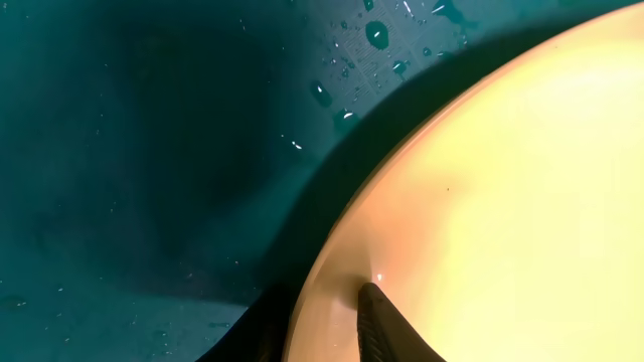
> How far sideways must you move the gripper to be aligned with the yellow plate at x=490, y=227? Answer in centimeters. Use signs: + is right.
5.3
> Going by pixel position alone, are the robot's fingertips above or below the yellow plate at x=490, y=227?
below
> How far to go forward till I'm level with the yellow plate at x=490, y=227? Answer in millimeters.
14
